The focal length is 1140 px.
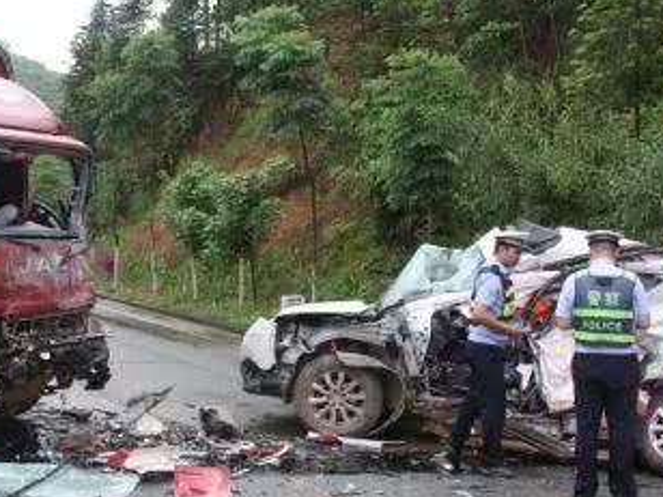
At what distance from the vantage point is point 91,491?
7.15 meters

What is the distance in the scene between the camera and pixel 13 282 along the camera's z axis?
8.26 metres

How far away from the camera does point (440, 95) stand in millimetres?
17934

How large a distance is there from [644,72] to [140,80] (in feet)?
76.3

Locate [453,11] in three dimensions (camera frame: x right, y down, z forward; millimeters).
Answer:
(2537, -4996, 24588)

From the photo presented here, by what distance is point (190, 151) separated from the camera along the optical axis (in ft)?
136

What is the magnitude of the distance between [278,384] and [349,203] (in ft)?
55.7

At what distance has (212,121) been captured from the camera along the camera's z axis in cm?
4163

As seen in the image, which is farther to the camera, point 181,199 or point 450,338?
point 181,199

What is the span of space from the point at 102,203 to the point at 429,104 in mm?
25681

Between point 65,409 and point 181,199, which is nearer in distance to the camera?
point 65,409

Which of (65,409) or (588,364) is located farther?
(65,409)

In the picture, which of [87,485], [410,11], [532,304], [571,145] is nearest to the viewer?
[87,485]

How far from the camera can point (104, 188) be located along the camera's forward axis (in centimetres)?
4203

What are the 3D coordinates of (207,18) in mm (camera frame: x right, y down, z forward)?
(-4549, -8454, 41781)

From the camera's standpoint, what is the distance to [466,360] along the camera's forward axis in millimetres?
9025

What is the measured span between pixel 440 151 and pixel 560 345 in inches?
364

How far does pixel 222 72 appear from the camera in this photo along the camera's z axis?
1630 inches

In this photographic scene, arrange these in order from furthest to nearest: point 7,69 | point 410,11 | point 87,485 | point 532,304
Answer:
point 410,11 → point 7,69 → point 532,304 → point 87,485

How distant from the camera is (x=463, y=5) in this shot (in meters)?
23.4

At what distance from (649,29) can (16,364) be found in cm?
1291

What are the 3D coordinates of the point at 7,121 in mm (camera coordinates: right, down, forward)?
(-2572, -1013, 8881)

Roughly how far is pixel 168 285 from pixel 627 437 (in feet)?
88.7
